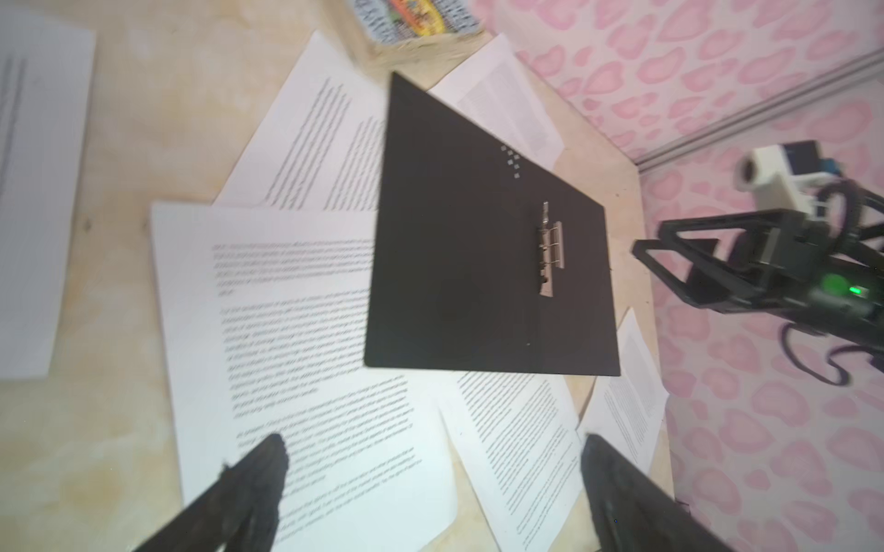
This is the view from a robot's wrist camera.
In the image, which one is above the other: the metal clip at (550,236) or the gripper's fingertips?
the metal clip at (550,236)
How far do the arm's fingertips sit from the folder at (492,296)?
~0.309 m
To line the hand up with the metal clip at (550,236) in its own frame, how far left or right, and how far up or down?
right: 0.189 m, down: 0.075 m
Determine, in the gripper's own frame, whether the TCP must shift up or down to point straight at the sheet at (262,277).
down
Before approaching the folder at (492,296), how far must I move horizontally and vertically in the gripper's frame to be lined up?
right: 0.082 m, down: 0.109 m
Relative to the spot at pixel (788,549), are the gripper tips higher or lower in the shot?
higher
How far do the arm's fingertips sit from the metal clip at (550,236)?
~0.437 m
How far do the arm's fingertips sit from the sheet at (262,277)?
~0.207 m
